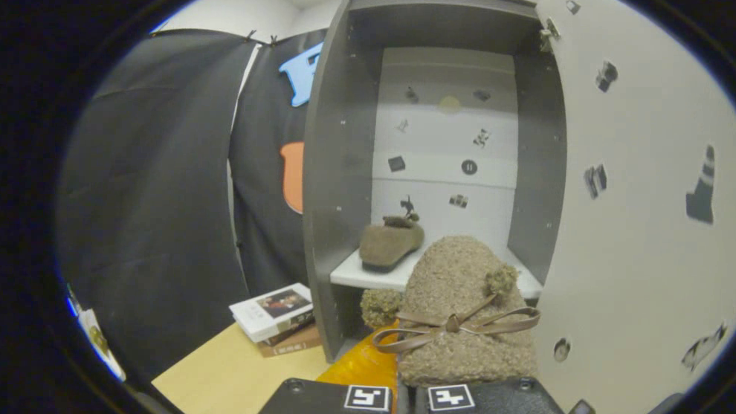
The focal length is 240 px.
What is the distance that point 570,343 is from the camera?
0.503 feet

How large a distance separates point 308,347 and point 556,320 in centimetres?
60.0

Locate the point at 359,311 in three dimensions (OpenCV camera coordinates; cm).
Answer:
(-2.7, 27.0, 50.0)

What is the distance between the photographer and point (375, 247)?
0.39m

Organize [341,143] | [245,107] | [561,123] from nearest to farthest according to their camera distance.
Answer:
1. [561,123]
2. [341,143]
3. [245,107]

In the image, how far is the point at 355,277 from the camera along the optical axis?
37.0 centimetres

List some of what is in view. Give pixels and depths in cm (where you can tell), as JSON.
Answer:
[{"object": "open cabinet", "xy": [340, 179], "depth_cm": 41.8}, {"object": "shelf", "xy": [368, 279], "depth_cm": 36.2}, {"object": "fuzzy bowed shoe", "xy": [461, 305]}]

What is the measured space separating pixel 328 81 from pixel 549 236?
17.73 inches

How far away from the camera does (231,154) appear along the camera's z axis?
0.86m

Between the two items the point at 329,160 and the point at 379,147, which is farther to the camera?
the point at 379,147

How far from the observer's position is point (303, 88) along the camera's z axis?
80.2cm

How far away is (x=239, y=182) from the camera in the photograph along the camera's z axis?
0.88 m

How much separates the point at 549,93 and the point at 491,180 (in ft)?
0.93

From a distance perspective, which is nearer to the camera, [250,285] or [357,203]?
[357,203]

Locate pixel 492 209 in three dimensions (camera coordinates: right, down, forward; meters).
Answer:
(0.293, 0.004, 0.513)

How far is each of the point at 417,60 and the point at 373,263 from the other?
0.60 m

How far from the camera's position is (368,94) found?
495 mm

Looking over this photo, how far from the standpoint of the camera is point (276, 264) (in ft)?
3.00
